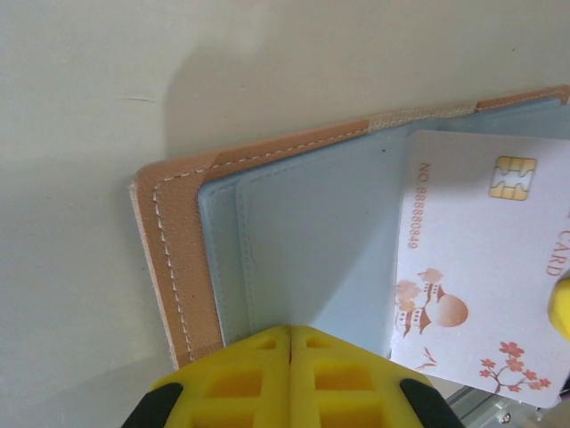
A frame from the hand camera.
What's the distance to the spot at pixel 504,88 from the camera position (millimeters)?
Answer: Approx. 120 mm.
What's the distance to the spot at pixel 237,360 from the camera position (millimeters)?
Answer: Approx. 72 mm.
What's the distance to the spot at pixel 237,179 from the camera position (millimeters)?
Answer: Approx. 70 mm.
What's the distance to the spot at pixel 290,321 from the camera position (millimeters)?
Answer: Approx. 92 mm.
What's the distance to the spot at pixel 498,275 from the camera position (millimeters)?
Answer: Approx. 99 mm.
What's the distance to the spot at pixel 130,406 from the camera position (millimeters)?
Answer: Approx. 83 mm.
